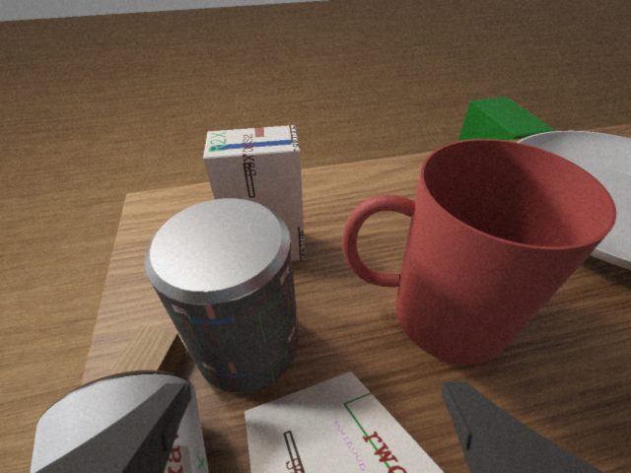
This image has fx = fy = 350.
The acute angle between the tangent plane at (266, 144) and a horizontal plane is 0 deg.
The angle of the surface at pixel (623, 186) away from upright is 90 deg.
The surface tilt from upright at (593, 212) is 1 deg.
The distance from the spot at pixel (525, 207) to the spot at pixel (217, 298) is 207 mm.
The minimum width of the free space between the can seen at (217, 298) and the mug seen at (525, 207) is 42 mm.
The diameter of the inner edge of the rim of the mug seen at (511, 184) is 93 mm.
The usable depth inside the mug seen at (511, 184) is 118 mm.
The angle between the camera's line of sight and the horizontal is 45 deg.
